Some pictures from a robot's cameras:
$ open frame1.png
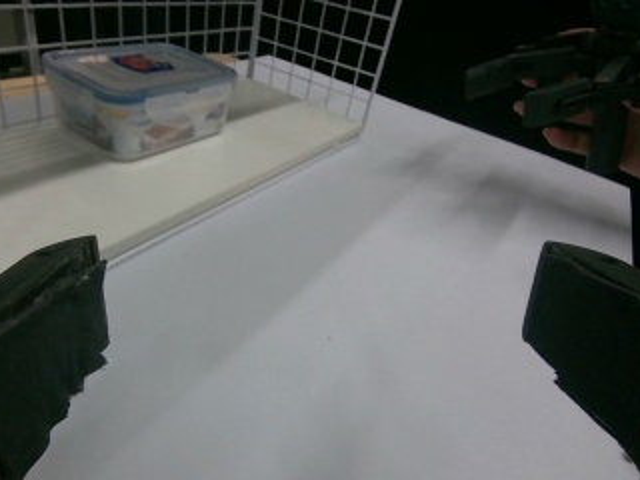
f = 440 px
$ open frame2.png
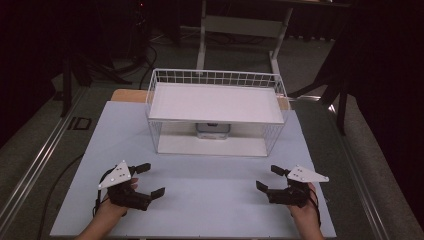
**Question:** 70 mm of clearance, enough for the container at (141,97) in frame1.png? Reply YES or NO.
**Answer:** NO

